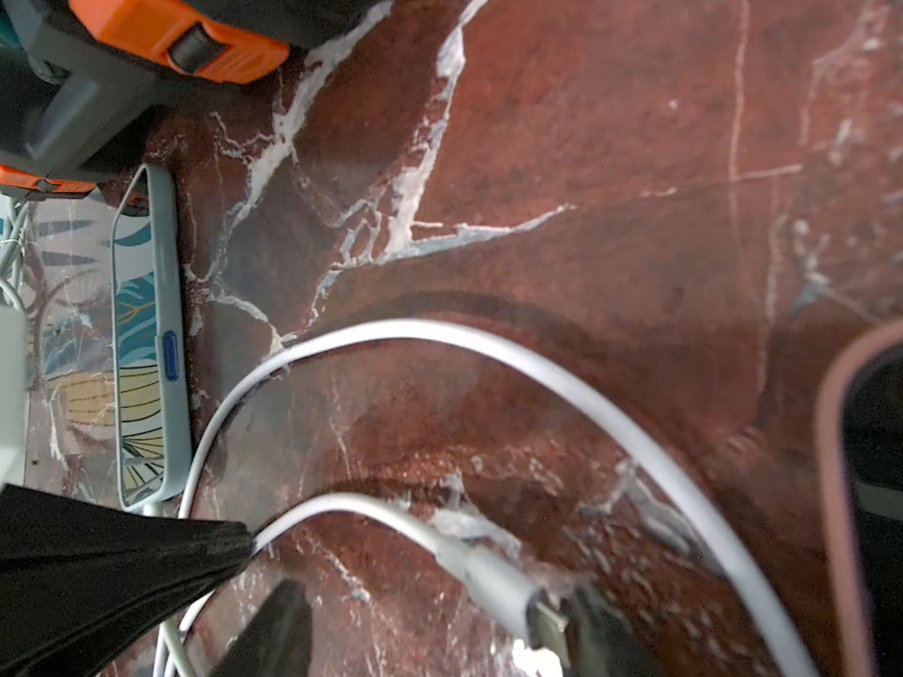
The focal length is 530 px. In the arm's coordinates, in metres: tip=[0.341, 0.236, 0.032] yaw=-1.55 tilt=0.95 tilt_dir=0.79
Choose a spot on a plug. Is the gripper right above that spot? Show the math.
Plug: at (493, 582)
Spot straight below the gripper: (491, 586)
Offset right in the picture: about 0.000 m
Offset up in the picture: about 0.001 m
Picture right, in the arm's axes = (cos(yaw), sin(yaw)) = (cos(-1.55), sin(-1.55)) = (0.021, -1.000)
Picture up, in the arm's axes = (-sin(yaw), cos(yaw)) = (1.000, 0.021)
Move = offset right * picture right + offset up * picture up = 0.000 * (0.021, -1.000) + 0.001 * (1.000, 0.021) = (0.001, 0.000) m
Goal = tip + move = (0.341, 0.236) + (0.001, 0.000) = (0.342, 0.236) m
Length of the move = sqrt(0.001^2 + 0.000^2) = 0.001 m
Lined up (within 0.02 m)? 0.001 < 0.02, so yes
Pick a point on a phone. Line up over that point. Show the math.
Phone: at (159, 331)
Spot straight below the gripper: (491, 586)
Offset right in the picture: about -0.176 m
Offset up in the picture: about 0.061 m
Picture right, in the arm's axes = (cos(yaw), sin(yaw)) = (cos(-1.55), sin(-1.55)) = (0.021, -1.000)
Picture up, in the arm's axes = (-sin(yaw), cos(yaw)) = (1.000, 0.021)
Move = offset right * picture right + offset up * picture up = -0.176 * (0.021, -1.000) + 0.061 * (1.000, 0.021) = (0.057, 0.177) m
Goal = tip + move = (0.341, 0.236) + (0.057, 0.177) = (0.398, 0.413) m
Length of the move = sqrt(0.057^2 + 0.177^2) = 0.186 m
Lined up before the move (within 0.02 m)? 0.186 >= 0.02, so no
